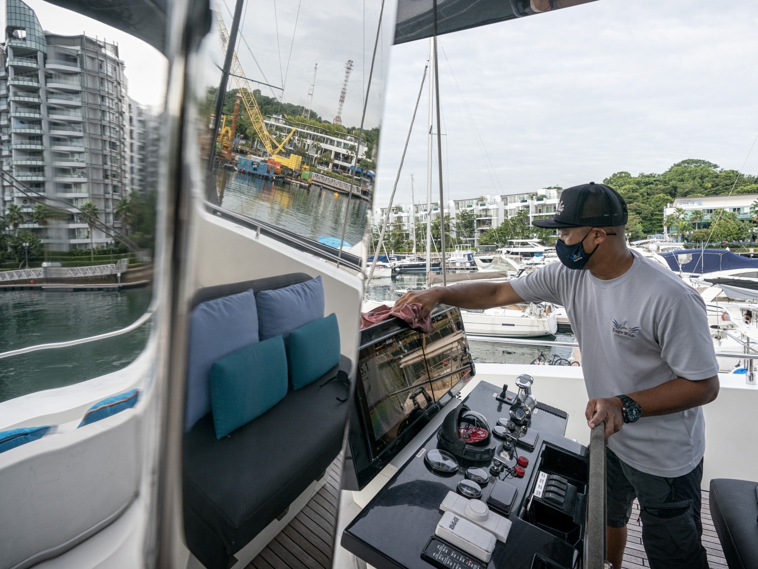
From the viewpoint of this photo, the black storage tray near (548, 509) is 142.6 cm away.
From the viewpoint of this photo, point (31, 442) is 30.3 cm away.
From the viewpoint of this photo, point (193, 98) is 28.4 cm away.
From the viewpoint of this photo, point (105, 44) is 27.4 cm away.
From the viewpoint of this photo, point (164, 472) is 28.7 cm away.
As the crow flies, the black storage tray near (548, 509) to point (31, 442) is 143.9 cm.
